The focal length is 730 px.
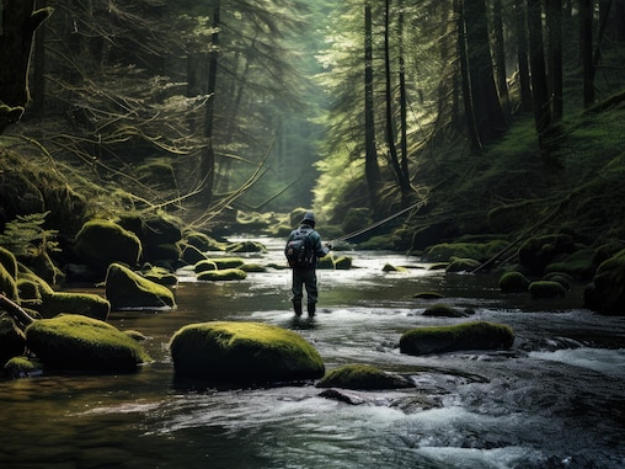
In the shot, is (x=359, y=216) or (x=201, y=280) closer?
(x=201, y=280)

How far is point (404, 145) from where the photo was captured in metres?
28.8

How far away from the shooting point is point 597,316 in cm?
1138

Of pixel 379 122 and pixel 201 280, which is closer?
pixel 201 280

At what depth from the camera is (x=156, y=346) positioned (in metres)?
9.18

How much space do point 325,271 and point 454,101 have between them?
13.0 metres

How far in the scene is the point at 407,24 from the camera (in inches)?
1104

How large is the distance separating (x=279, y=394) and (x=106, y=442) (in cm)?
198

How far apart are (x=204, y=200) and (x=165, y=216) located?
12.4m

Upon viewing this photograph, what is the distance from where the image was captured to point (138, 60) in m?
27.3

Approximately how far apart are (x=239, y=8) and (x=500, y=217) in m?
15.6

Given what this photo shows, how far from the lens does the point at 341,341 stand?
384 inches

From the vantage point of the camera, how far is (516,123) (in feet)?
83.8

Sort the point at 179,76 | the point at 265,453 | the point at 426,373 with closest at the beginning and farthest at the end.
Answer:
1. the point at 265,453
2. the point at 426,373
3. the point at 179,76

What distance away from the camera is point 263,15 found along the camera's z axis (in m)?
32.3

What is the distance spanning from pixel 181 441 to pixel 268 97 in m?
49.1

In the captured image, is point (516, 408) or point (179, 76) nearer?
point (516, 408)

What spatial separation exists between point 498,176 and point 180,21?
11719mm

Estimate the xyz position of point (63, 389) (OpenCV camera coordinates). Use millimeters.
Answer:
(-2348, 1461, 6899)

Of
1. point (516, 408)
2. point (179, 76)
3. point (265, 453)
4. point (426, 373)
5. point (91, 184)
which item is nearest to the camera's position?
point (265, 453)

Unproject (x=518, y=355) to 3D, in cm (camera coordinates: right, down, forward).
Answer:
(247, 144, 872)

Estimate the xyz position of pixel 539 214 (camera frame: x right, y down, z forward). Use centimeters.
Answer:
(643, -56, 2063)

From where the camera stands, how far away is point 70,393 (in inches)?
266
